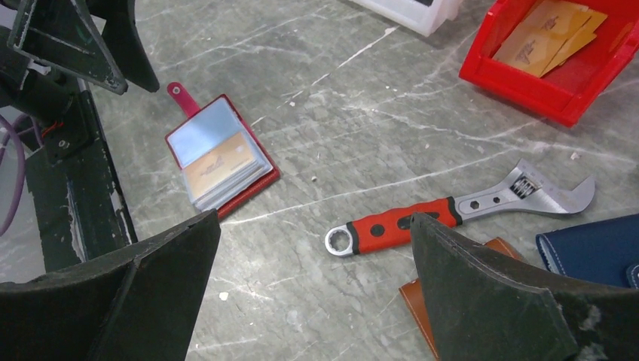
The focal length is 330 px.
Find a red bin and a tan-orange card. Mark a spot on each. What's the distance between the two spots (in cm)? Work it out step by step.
Red bin: pixel (560, 94), depth ≈ 30.2 cm
Tan-orange card: pixel (220, 163), depth ≈ 39.2 cm
Offset across the image ≈ 35.0 cm
Depth offset = 39.2 − 30.2 = 9.0 cm
Distance = √(offset across the image² + depth offset²) = √(35.0² + 9.0²) = 36.1 cm
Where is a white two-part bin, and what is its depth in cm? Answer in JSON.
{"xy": [422, 16], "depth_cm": 37.7}
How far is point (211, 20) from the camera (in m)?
0.527
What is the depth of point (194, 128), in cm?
43.3
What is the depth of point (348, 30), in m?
0.451
